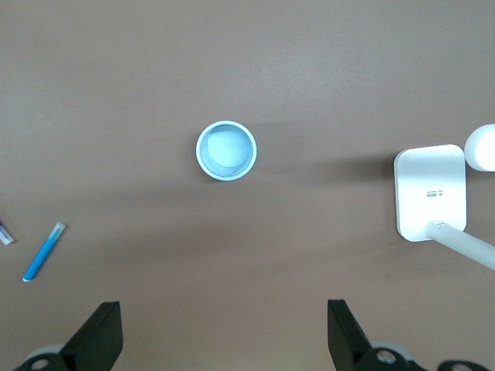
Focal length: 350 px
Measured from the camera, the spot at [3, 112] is 610 mm away.
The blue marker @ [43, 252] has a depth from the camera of 644 mm.
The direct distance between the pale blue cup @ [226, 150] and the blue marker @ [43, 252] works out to 388 mm.
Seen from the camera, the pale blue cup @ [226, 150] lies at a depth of 608 mm.
